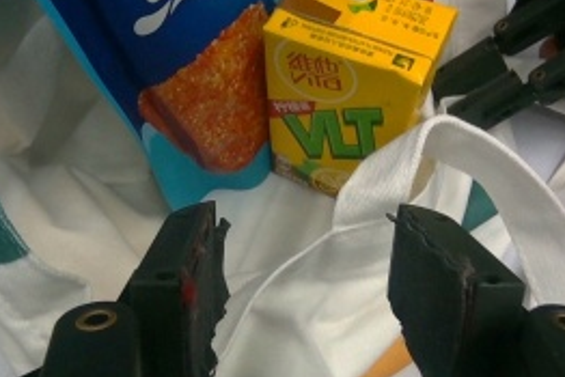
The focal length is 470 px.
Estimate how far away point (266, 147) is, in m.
0.25
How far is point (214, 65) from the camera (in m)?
0.18
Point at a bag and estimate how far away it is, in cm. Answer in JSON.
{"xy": [61, 210], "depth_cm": 19.5}
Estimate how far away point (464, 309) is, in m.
0.07
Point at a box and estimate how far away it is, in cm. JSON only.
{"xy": [356, 35], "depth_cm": 16.9}
